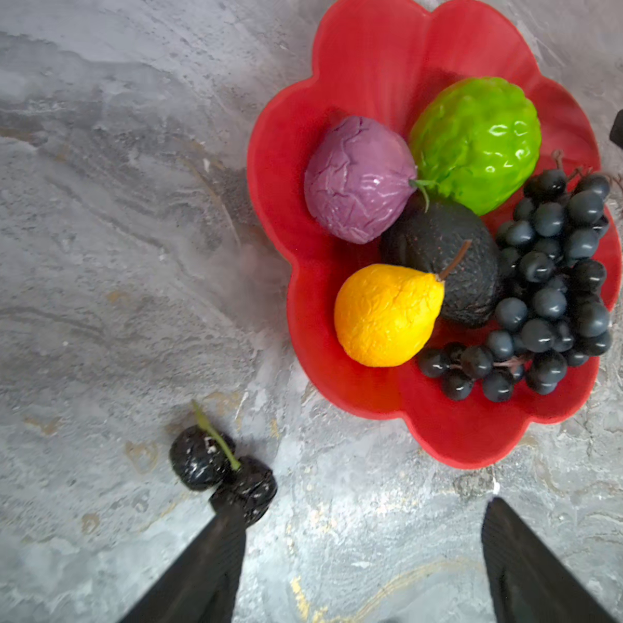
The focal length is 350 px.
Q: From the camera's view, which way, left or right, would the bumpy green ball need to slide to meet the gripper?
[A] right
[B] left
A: B
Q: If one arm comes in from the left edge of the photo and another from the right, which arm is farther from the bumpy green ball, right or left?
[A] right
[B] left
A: B
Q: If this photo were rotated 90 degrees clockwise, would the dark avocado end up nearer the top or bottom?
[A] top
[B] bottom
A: B
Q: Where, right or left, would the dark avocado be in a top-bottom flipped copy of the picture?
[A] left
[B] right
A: B
